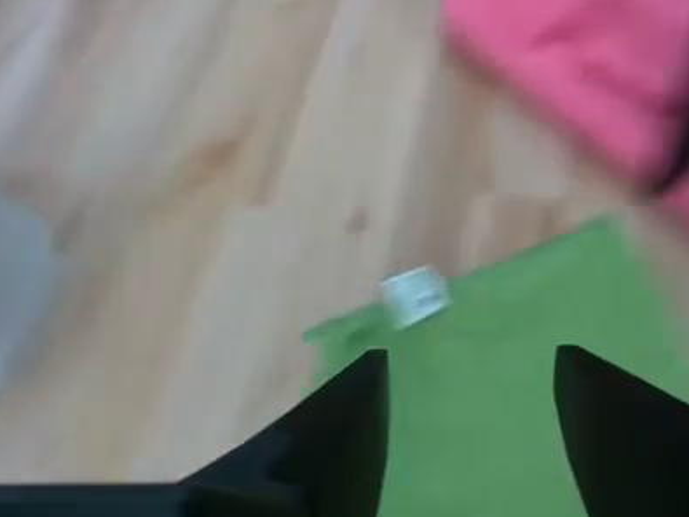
<question>If the camera rolled a full turn around its lens axis, which side of the image would the green towel at [484, 514] be on, left or right?</question>
<answer>right</answer>
<question>Compared with the spot now at the image centre, does the green towel at [484, 514] slip out of the picture earlier or later when the camera turns right?</question>
<answer>later</answer>
